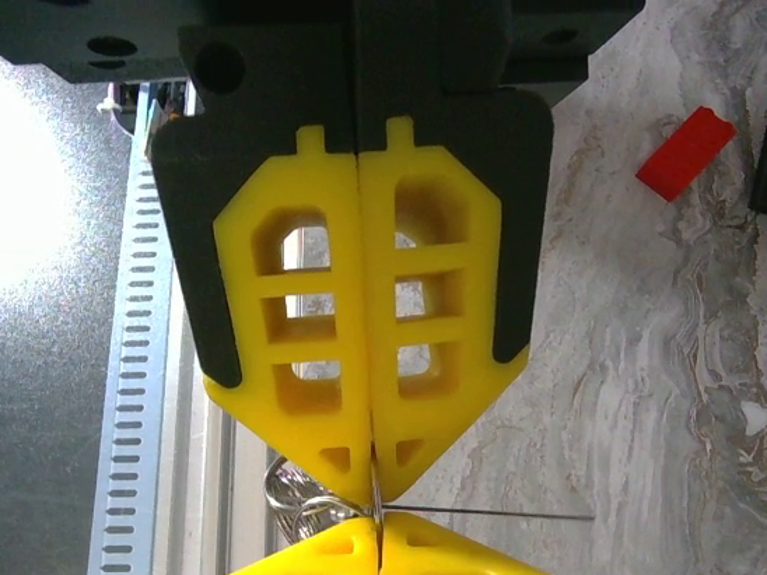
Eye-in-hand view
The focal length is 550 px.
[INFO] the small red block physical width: 3.2 centimeters
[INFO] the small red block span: 6.5 centimeters
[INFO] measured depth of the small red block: 37.3 centimeters
